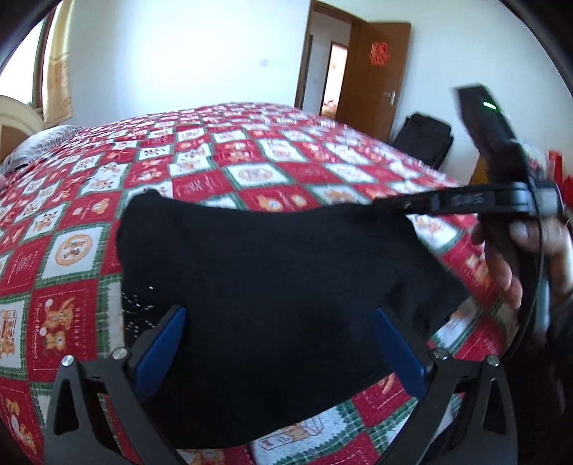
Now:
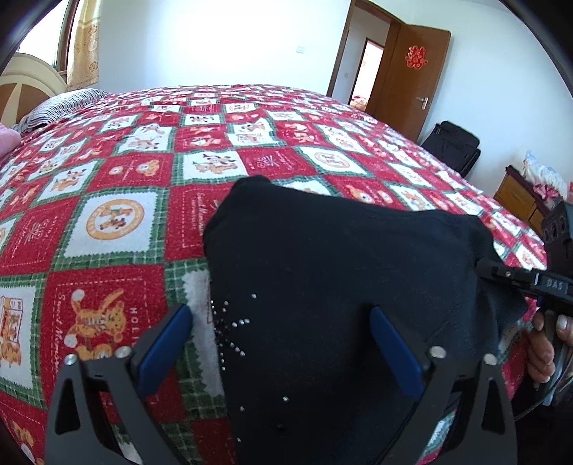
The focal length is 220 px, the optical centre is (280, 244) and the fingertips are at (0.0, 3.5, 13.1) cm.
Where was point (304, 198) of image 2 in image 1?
[189, 210]
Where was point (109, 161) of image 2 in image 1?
[74, 203]
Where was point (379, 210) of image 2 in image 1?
[264, 215]
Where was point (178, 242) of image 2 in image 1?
[110, 262]
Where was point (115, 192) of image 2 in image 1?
[75, 229]
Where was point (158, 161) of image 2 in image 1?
[108, 200]
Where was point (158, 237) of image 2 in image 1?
[99, 260]
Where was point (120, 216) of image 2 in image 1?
[76, 247]
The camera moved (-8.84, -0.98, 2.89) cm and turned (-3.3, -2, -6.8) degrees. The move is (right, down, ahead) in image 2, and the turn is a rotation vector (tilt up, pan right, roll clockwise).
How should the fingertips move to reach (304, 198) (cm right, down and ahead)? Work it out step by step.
Same point in image 1: (189, 210)
Lens distortion: too large to triangulate
Depth ≈ 13.9 cm
Right of the camera = (x - centre x) × depth / focal length = (304 - 280) × 13.9 / 220 = 1.5 cm
Down from the camera = (y - centre y) × depth / focal length = (198 - 244) × 13.9 / 220 = -2.9 cm
From the fingertips = (right, down, depth) - fingertips = (1.5, -2.9, 13.9) - (0.0, 3.5, 13.1) = (1.5, -6.4, 0.8) cm
Between the fingers? no
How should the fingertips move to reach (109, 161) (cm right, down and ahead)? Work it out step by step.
Same point in image 1: (74, 203)
Lens distortion: too large to triangulate
Depth ≈ 20.0 cm
Right of the camera ≈ -21.5 cm
Down from the camera ≈ -10.4 cm
From the fingertips = (right, down, depth) - fingertips = (-21.5, -10.4, 20.0) - (0.0, 3.5, 13.1) = (-21.5, -13.9, 6.9) cm
Between the fingers? no
